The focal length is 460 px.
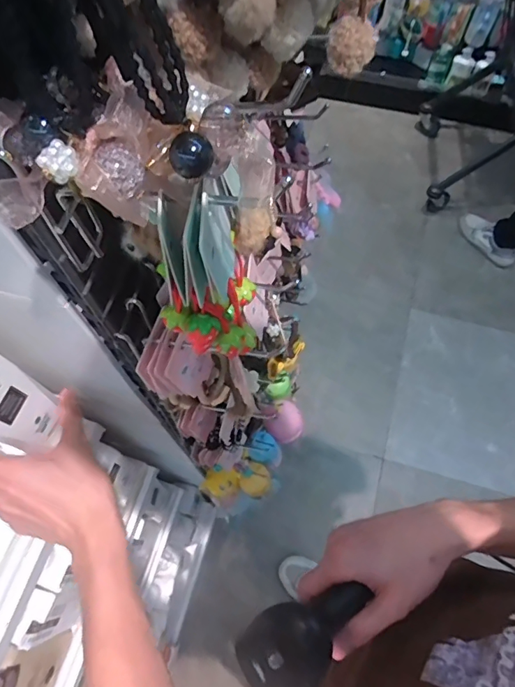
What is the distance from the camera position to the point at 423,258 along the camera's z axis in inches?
66.86

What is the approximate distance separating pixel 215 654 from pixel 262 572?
240 millimetres

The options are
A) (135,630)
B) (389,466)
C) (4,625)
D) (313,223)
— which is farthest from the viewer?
(389,466)

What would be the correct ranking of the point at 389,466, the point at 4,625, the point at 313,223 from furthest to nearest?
the point at 389,466 > the point at 313,223 > the point at 4,625

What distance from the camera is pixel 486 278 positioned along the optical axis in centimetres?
166.4

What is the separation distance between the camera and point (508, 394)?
1.50 m

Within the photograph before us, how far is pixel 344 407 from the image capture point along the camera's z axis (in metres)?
1.49

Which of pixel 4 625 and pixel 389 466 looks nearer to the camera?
pixel 4 625

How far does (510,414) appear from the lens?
146.9 cm

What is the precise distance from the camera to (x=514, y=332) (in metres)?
1.60

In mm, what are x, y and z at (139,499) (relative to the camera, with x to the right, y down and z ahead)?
(-186, 247, 723)

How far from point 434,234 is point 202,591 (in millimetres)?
1441

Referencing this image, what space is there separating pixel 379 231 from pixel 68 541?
5.241 feet

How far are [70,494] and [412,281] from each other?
151.4 cm

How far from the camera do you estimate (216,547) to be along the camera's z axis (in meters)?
1.25

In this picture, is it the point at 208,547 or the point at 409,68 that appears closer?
the point at 208,547

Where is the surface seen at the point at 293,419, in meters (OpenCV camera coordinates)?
(0.063, 0.132, 0.796)

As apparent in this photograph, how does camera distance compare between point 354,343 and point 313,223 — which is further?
point 354,343

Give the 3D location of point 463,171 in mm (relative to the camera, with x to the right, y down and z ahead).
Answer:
(788, -658, 1748)

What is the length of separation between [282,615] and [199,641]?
106.7cm

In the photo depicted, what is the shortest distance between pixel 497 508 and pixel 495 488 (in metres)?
1.15

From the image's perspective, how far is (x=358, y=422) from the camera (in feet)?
4.86

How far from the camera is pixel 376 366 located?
1534 mm
